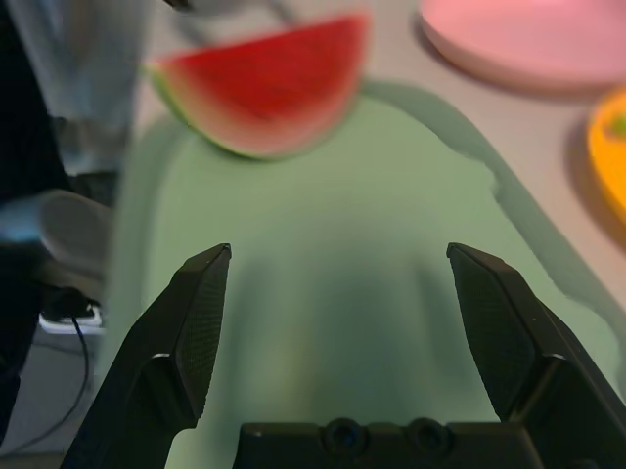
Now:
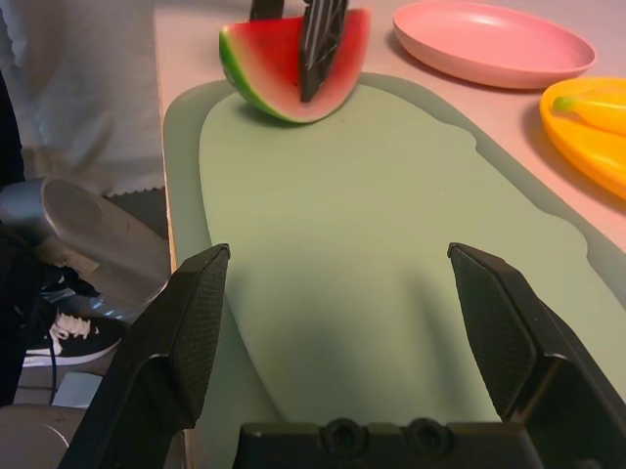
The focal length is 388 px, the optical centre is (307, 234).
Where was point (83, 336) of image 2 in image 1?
hidden
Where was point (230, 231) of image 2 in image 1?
hidden
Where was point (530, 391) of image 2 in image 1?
on the gripper
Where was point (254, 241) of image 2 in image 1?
hidden
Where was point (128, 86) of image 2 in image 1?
hidden
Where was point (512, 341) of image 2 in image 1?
on the gripper
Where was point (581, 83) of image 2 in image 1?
out of view
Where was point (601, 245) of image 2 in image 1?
out of view
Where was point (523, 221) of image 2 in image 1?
hidden
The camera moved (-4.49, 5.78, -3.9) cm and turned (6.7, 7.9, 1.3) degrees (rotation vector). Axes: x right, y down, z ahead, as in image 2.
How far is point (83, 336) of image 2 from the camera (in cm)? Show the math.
Match in image 1: hidden, so can't triangulate
Depth by eye ~ 82.6 cm
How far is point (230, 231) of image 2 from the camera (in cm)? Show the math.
Match in image 1: hidden, so can't triangulate
Depth by eye ~ 19.4 cm
